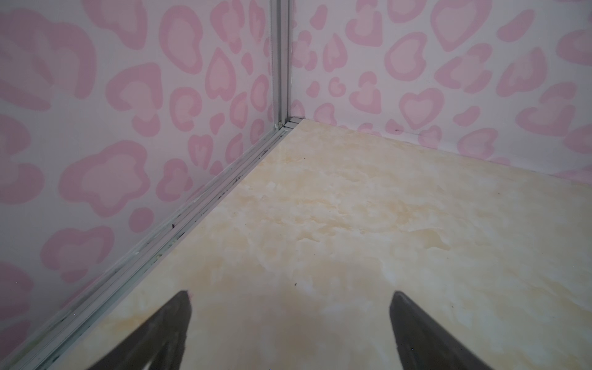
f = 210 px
the point at 337,97 to the point at 65,245 depth separation (inches)	9.8
